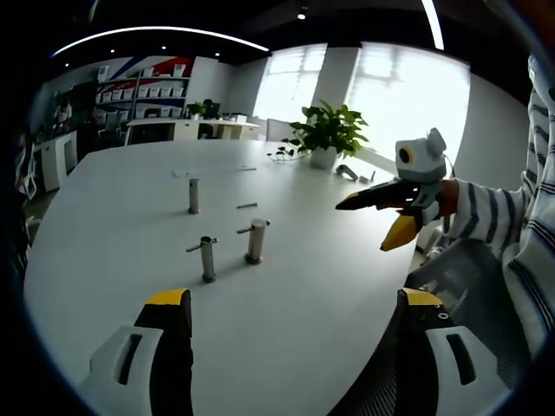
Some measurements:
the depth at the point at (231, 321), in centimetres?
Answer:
approx. 16.8 centimetres
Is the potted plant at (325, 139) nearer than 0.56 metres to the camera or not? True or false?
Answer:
false
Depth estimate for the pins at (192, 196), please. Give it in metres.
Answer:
approx. 0.305 metres
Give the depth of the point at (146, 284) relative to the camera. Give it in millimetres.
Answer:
approx. 163 millimetres
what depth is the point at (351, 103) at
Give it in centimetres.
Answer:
approx. 229.6 centimetres
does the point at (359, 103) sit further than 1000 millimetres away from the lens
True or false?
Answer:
true
